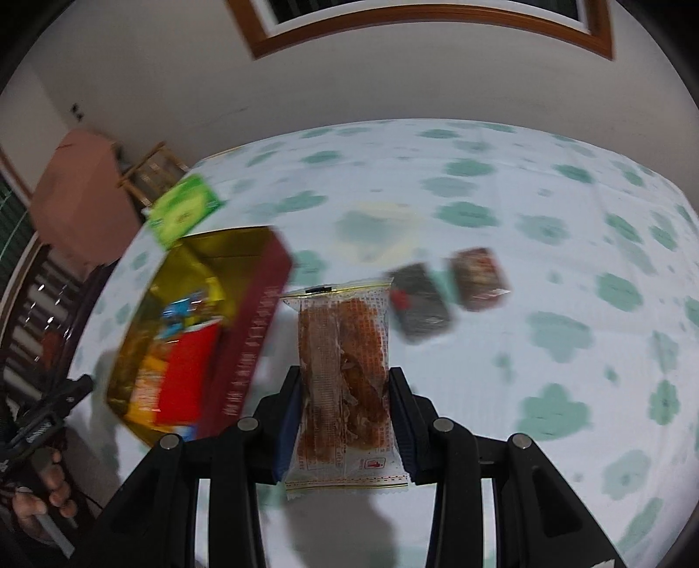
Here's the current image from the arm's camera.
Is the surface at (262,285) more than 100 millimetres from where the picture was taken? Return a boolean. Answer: True
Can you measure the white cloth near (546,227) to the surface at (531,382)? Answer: 170 millimetres.
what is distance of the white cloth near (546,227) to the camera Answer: 220 millimetres.
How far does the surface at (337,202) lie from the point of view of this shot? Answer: 317 millimetres.
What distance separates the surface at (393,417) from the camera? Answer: 95 millimetres.
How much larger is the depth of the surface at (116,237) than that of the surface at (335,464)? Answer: 1350 millimetres.
